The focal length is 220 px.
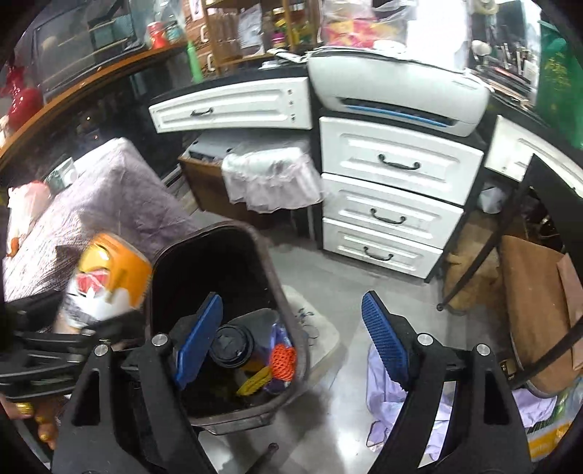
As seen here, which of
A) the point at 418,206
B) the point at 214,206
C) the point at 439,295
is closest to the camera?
the point at 418,206

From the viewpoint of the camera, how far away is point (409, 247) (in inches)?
26.79

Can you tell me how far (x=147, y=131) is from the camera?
134.0 centimetres

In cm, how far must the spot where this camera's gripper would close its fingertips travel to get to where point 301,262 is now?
83.9

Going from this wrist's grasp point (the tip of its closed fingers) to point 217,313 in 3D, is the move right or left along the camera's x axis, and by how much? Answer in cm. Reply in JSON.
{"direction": "left", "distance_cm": 4.0}

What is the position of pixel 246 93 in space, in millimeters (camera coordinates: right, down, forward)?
(-134, -418, 553)

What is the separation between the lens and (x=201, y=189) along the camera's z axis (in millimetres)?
1103

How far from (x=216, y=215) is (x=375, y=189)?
92.9 centimetres

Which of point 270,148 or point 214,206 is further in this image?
point 214,206

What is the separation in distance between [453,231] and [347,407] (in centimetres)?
64.6

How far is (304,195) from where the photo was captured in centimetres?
70.0

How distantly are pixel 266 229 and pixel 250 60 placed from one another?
2.562 feet

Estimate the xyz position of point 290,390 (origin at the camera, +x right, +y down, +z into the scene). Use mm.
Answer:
(-1, 161, 196)

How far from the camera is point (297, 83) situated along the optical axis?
47.0 centimetres

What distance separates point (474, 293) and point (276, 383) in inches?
28.49

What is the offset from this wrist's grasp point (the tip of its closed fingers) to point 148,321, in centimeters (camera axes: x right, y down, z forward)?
(-21.2, 8.8, 13.3)

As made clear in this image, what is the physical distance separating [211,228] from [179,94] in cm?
68.2

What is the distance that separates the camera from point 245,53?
0.641m

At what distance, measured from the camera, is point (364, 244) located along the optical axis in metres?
0.774

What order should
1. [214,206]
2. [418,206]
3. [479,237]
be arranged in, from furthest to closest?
[214,206], [479,237], [418,206]

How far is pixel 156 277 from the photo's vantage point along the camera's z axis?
334mm

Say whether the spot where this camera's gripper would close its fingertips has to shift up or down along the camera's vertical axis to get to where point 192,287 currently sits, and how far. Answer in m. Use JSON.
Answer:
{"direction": "down", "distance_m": 0.067}

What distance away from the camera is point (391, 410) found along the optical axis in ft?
1.455

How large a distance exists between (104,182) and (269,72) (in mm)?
497

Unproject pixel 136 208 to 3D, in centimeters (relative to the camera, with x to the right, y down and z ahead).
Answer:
(-25.6, -4.6, 30.2)

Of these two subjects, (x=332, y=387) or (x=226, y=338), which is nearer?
(x=226, y=338)

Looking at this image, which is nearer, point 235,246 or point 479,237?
point 235,246
